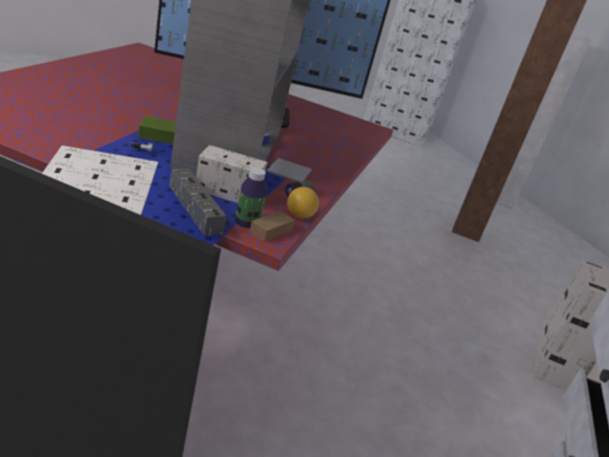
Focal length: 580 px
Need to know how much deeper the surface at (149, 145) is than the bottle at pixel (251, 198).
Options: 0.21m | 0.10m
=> 0.21m
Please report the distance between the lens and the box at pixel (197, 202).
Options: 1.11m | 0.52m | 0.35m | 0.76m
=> 1.11m
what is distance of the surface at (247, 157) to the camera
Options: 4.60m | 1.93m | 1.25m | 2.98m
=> 1.25m
